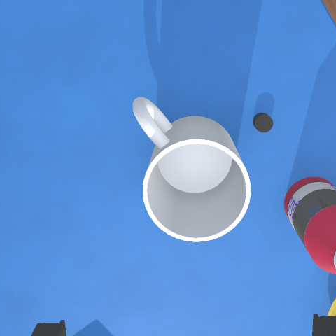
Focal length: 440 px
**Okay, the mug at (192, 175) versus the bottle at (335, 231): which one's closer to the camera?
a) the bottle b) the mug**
a) the bottle

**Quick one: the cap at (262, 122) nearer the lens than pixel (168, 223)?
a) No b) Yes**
a) No

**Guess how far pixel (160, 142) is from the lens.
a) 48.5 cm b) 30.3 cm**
b) 30.3 cm

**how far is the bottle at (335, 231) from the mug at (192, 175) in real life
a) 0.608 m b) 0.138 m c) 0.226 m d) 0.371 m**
b) 0.138 m

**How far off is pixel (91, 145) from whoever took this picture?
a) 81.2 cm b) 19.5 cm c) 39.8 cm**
c) 39.8 cm

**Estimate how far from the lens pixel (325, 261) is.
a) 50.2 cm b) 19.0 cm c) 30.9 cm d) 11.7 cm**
c) 30.9 cm

